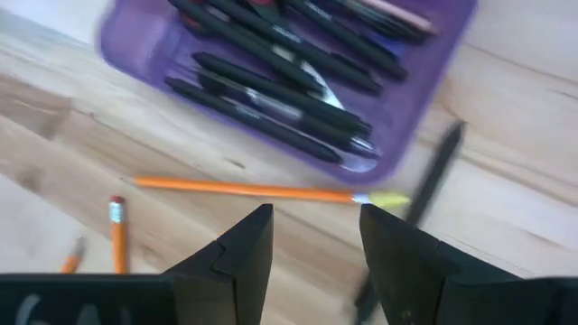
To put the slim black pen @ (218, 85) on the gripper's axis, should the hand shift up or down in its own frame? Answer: up
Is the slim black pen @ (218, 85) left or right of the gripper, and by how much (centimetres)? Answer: left: 6.3 centimetres
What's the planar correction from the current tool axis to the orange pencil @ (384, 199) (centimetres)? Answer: right: 4.8 centimetres / down: 3.0 centimetres
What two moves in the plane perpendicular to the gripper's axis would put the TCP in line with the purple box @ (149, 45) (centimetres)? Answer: left: 12.2 centimetres / up: 6.3 centimetres
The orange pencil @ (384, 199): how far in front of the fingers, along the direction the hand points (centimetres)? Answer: 7.0 centimetres
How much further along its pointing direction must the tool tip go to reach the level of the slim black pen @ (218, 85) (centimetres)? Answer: 11.9 centimetres
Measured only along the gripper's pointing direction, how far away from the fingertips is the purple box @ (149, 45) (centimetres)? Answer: 15.0 centimetres
